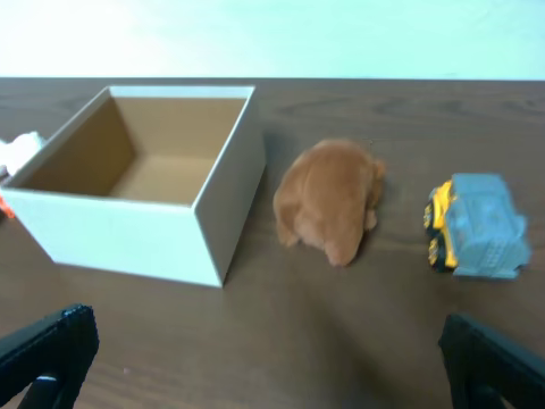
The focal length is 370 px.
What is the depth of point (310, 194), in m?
0.313
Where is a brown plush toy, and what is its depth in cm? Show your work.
Location: (330, 188)
Edge pixels: (310, 244), (353, 142)
Size in pixels = sqrt((353 - 310)^2 + (244 - 142)^2) = 111 px
Physical size ≈ 10.0 cm
Distance = focal length * physical size / size in pixels = 370 * 10.0 / 111 = 33.3 cm
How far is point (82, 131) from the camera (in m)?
0.404
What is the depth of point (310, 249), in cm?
35.9
